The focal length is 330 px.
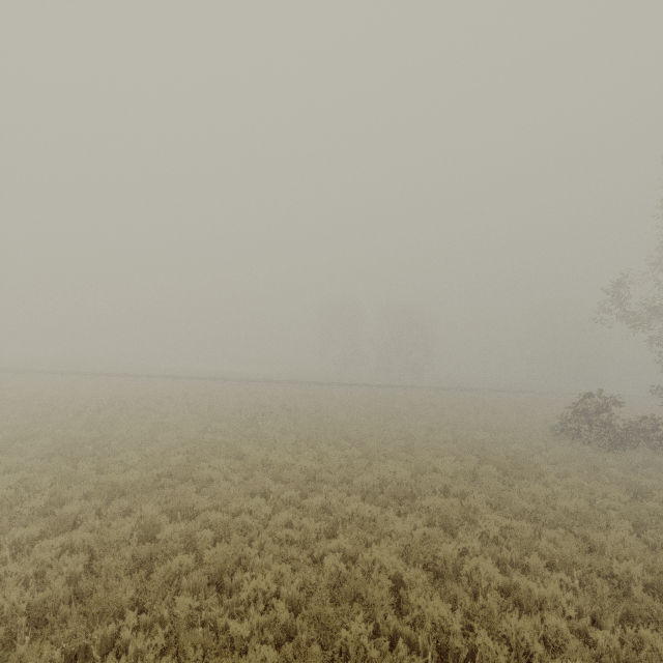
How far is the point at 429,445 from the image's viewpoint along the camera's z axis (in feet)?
51.9

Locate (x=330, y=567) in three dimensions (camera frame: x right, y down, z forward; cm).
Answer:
(-1, 461, 648)

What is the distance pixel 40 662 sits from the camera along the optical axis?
4.02 meters

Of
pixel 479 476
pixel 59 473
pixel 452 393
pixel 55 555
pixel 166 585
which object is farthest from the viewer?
pixel 452 393

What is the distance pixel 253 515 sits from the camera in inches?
326

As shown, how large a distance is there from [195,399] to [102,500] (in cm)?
1501

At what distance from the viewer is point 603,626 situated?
5664 mm

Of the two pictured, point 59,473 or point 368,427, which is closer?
point 59,473

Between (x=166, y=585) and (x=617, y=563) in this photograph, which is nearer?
(x=166, y=585)

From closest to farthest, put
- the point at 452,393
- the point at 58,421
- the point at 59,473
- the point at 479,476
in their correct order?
the point at 59,473 → the point at 479,476 → the point at 58,421 → the point at 452,393

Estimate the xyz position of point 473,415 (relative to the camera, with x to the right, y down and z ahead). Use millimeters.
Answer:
(10359, 6140, 24109)

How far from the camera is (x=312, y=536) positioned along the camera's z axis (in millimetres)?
7215

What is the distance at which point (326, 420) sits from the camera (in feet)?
62.5

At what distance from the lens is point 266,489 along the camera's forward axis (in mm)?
9945

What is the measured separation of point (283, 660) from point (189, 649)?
1504 mm

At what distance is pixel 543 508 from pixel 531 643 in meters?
5.73

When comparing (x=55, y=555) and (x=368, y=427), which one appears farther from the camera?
(x=368, y=427)

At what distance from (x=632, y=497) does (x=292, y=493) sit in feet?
40.3

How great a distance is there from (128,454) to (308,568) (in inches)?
316

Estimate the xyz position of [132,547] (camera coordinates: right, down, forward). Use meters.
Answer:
(-3.99, 4.32, 6.62)

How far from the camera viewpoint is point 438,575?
6855 millimetres
